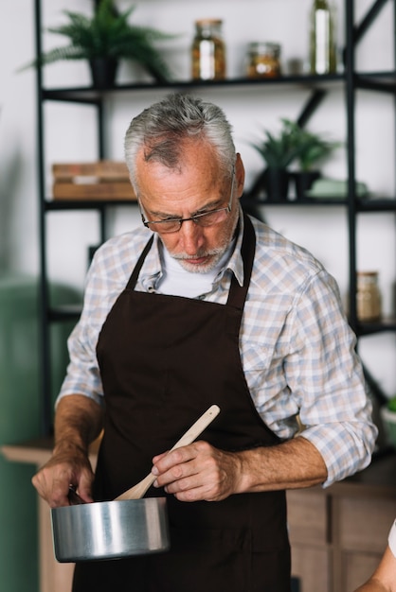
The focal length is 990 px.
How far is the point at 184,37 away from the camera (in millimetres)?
3738

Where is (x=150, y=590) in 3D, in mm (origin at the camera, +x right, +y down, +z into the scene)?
(-98, 607, 2041)

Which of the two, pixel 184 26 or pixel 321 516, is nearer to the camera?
pixel 321 516

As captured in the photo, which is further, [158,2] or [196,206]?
[158,2]

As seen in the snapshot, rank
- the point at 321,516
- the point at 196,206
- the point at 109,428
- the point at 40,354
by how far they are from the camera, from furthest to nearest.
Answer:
the point at 40,354 > the point at 321,516 > the point at 109,428 > the point at 196,206

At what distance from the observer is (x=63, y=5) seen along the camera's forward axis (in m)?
3.79

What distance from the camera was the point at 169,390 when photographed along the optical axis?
205cm

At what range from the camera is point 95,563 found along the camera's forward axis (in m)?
2.11

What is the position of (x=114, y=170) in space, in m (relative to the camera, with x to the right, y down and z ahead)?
(-0.29, -0.44, 3.49)

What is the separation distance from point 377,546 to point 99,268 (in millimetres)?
1380

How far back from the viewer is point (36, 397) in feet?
12.0

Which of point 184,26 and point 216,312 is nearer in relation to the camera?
point 216,312

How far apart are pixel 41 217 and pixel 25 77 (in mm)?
557

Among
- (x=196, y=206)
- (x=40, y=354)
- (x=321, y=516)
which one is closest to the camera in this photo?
(x=196, y=206)

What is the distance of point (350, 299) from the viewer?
3.16 meters

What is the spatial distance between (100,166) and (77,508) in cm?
193

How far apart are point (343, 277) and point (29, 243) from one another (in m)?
1.18

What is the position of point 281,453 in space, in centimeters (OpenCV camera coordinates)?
(16, 30, 192)

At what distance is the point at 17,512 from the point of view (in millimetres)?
3549

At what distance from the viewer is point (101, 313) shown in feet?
7.20

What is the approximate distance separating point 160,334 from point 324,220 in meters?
1.63

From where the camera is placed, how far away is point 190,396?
2.03 metres

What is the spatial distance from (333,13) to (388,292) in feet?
3.20
